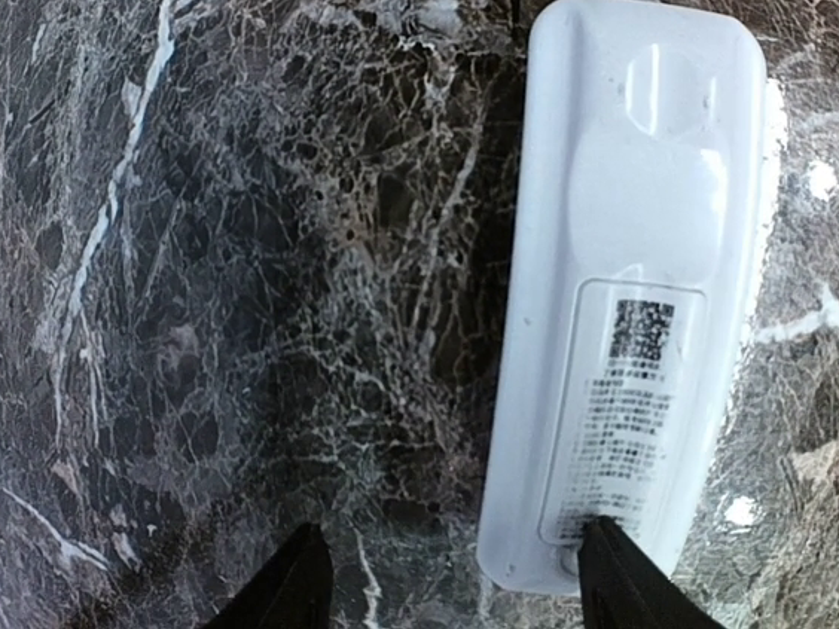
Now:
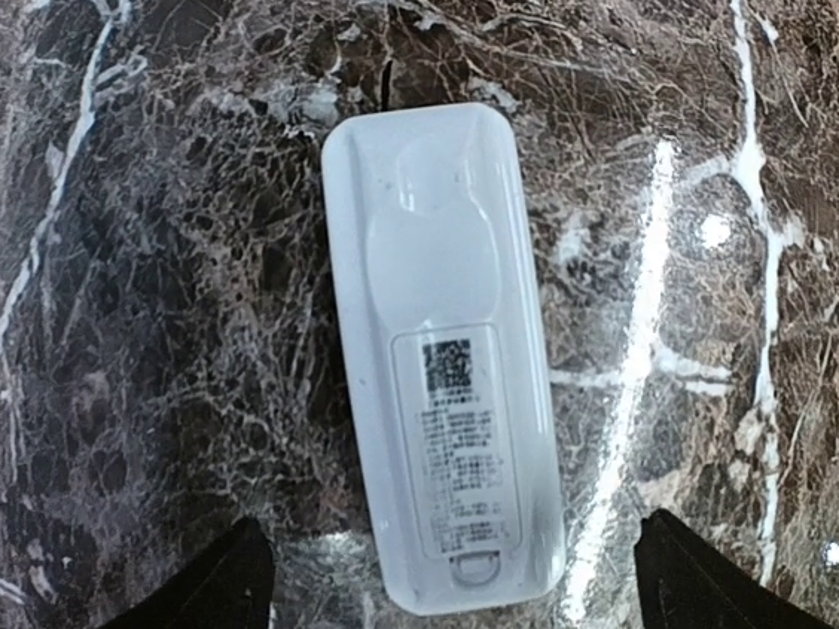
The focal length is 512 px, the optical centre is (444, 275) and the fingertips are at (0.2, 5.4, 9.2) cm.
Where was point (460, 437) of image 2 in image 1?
[628, 417]
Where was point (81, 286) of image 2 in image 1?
[165, 231]
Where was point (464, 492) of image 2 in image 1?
[609, 480]
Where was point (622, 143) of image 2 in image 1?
[785, 61]
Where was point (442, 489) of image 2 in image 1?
[587, 472]
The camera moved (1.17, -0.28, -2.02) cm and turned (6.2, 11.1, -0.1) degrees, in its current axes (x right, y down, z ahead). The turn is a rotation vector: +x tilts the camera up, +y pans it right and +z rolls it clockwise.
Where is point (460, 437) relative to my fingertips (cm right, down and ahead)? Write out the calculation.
In image 1: (628, 417)
Lens distortion: too large to triangulate
Depth by eye ≈ 11.2 cm
Right of the camera ≈ 0.4 cm
Down from the camera ≈ 3.7 cm
From the fingertips = (right, down, depth) − fingertips = (0.4, 3.7, 11.2) − (0.2, 5.4, 9.2) = (0.2, -1.7, 2.0) cm
Is that point where the fingertips would close? no
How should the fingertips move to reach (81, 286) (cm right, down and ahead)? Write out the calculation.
In image 1: (165, 231)
Lens distortion: too large to triangulate
Depth by eye ≈ 13.3 cm
Right of the camera ≈ -11.4 cm
Down from the camera ≈ 0.3 cm
From the fingertips = (right, down, depth) − fingertips = (-11.4, 0.3, 13.3) − (0.2, 5.4, 9.2) = (-11.6, -5.1, 4.1) cm
Is that point where the fingertips would close? no
